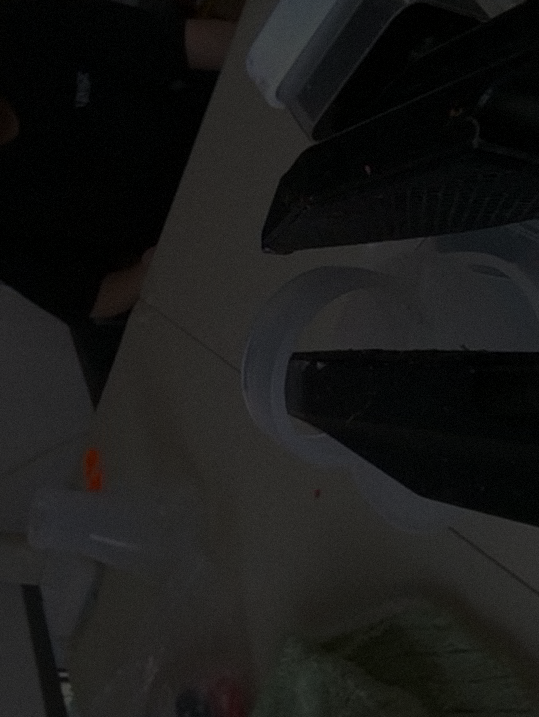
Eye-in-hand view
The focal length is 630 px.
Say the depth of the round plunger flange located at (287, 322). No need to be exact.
11 centimetres
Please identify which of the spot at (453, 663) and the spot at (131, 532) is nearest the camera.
the spot at (453, 663)
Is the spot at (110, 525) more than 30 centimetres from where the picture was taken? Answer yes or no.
yes
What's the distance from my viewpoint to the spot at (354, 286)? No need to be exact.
11 centimetres
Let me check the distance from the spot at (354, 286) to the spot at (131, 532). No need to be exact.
43 centimetres
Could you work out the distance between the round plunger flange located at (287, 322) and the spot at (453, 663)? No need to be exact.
24 centimetres
